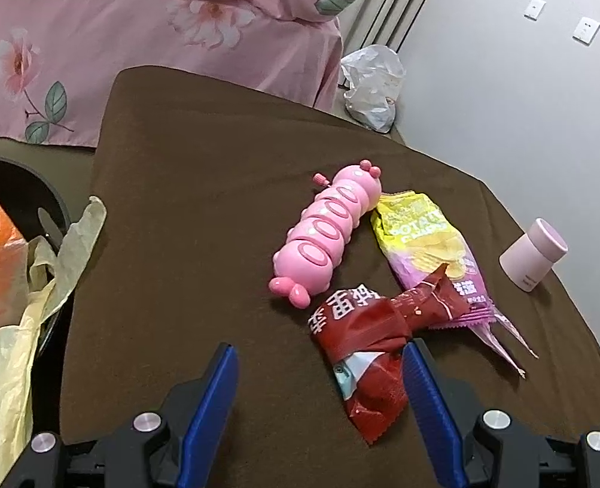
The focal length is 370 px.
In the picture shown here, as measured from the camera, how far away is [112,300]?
144 millimetres

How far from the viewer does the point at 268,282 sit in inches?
7.54

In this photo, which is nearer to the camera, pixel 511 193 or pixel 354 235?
pixel 354 235

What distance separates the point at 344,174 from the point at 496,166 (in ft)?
3.504

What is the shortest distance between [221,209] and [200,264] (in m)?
0.048

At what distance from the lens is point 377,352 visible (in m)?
0.159

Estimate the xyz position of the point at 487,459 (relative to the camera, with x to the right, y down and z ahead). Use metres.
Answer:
(0.040, 0.046, 0.062)

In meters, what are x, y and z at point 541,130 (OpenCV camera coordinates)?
(0.734, -0.361, 0.913)

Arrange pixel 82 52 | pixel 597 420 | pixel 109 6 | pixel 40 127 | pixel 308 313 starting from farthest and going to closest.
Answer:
1. pixel 40 127
2. pixel 82 52
3. pixel 109 6
4. pixel 597 420
5. pixel 308 313

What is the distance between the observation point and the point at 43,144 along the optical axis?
47.9cm

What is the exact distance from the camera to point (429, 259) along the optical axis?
0.241 metres

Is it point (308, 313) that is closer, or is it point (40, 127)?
point (308, 313)

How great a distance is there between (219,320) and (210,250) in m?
0.044

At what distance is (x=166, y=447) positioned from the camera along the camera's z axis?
69 millimetres

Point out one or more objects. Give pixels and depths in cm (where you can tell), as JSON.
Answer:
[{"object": "pink caterpillar toy", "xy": [328, 239], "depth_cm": 20.3}, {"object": "crumpled clear bag", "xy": [373, 84]}, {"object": "pink cup", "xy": [532, 254], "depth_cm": 32.4}, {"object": "yellow-and-pink chip bag", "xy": [430, 251], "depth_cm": 24.6}, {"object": "red wrapper", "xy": [370, 353], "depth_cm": 15.8}]

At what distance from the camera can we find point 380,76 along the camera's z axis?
1703 millimetres

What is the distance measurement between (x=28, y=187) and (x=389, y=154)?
1.237ft

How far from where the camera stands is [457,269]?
235 mm
